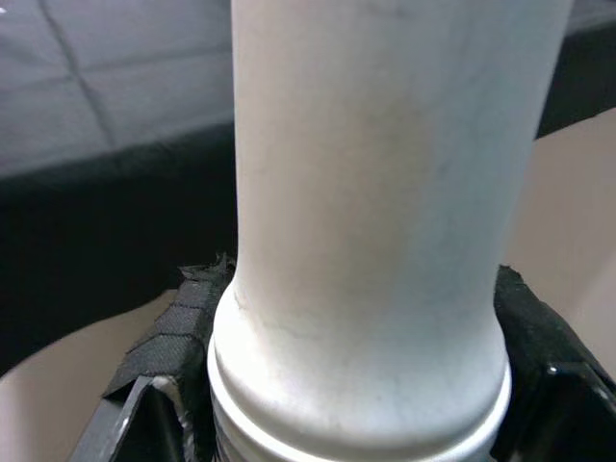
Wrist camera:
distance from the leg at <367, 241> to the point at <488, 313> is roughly 1 inch
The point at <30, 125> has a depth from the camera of 7 inches.
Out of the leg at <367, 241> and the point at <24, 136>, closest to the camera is the leg at <367, 241>.
